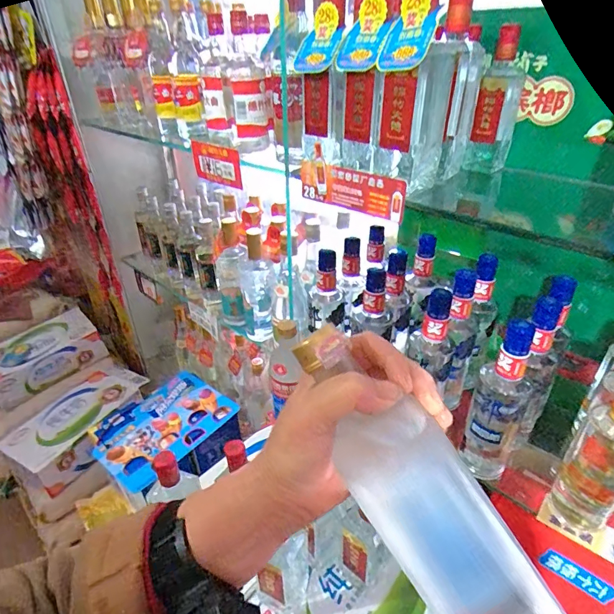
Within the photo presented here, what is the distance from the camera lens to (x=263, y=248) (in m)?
0.873

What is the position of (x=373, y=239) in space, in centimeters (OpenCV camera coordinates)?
(12.9, -13.0, 81.5)

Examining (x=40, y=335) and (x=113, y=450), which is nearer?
(x=113, y=450)

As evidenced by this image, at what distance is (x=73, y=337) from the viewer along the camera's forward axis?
1.302m

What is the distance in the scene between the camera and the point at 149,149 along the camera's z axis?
1114 mm

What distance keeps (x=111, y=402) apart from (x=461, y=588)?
1.136 metres

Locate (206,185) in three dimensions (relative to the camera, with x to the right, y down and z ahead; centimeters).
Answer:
(-26.7, -32.2, 112.5)

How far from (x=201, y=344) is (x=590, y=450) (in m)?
0.979

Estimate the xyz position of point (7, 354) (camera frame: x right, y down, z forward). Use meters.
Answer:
(-0.891, 0.140, 1.259)

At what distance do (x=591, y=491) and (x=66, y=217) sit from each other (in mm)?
1291

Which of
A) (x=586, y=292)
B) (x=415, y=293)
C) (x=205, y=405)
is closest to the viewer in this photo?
(x=586, y=292)

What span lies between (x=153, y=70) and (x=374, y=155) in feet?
1.734

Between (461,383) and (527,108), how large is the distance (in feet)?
1.446

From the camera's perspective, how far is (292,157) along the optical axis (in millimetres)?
664

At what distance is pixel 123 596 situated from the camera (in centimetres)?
25.8

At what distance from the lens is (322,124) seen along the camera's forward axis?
61.8 centimetres

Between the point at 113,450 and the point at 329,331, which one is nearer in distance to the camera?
the point at 329,331

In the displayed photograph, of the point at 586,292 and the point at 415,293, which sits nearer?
the point at 586,292

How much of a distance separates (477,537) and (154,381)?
120.0cm

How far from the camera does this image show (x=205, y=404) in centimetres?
105.1

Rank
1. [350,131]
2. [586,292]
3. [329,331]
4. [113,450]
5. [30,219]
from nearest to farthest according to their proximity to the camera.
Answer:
1. [329,331]
2. [350,131]
3. [586,292]
4. [113,450]
5. [30,219]

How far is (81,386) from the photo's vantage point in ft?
4.192

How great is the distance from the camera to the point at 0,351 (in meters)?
1.275
